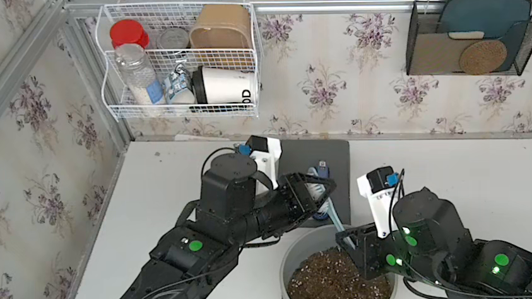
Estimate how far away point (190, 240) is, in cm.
54.4
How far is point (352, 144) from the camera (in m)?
1.224
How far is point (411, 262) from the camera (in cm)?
57.8
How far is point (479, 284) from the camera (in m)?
0.495
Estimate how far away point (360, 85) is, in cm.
116.3
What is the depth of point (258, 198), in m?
0.632
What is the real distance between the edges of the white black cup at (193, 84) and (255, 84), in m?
0.122
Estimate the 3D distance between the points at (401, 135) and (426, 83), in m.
0.173
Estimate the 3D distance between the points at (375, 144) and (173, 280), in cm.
80.8
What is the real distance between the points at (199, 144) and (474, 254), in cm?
88.3
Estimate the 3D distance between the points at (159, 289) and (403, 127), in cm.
88.9
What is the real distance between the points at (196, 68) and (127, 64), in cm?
14.0
